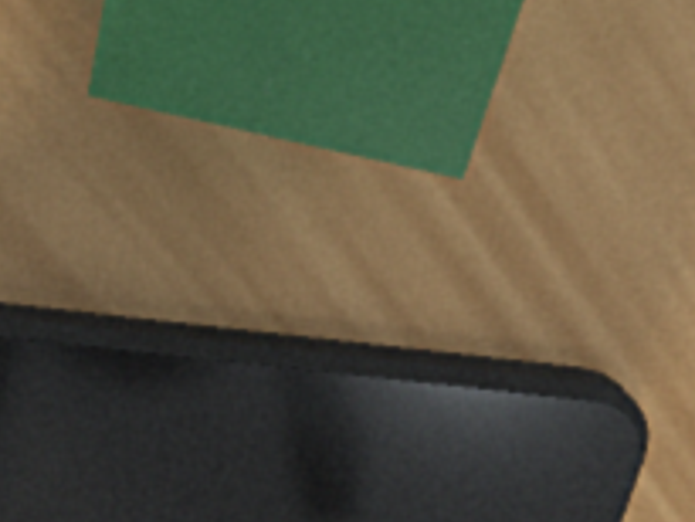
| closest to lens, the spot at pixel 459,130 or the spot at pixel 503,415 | The spot at pixel 459,130 |
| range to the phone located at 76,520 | 0.13 m |
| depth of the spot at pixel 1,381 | 0.12 m |
